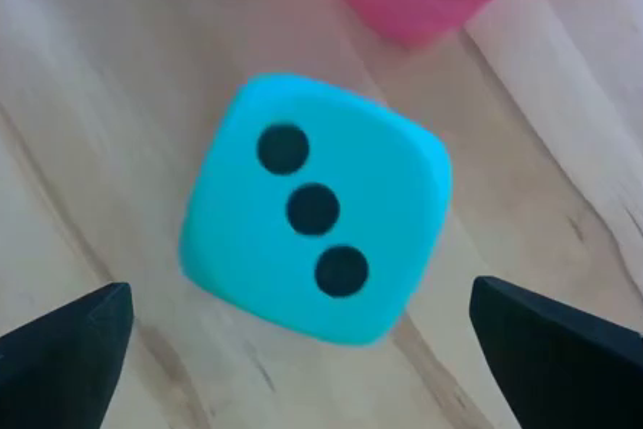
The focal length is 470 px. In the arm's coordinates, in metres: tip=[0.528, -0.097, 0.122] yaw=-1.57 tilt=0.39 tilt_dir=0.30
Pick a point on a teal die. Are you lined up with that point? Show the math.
Teal die: pixel (313, 229)
Spot straight below the gripper: (316, 284)
Error right in the picture ~ -0.001 m
Error up in the picture ~ 0.018 m
Picture right, in the arm's axes = (cos(yaw), sin(yaw)) = (cos(-1.57), sin(-1.57)) = (0.001, -1.000)
Picture up, in the arm's axes = (-sin(yaw), cos(yaw)) = (1.000, 0.001)
Move = error right * picture right + error up * picture up = -0.001 * (0.001, -1.000) + 0.018 * (1.000, 0.001) = (0.018, 0.001) m
Goal = tip + move = (0.528, -0.097) + (0.018, 0.001) = (0.546, -0.096) m
Distance to move = sqrt(0.018**2 + 0.001**2) = 0.018 m
Lined up (within 0.02 m)? 0.018 < 0.02, so yes
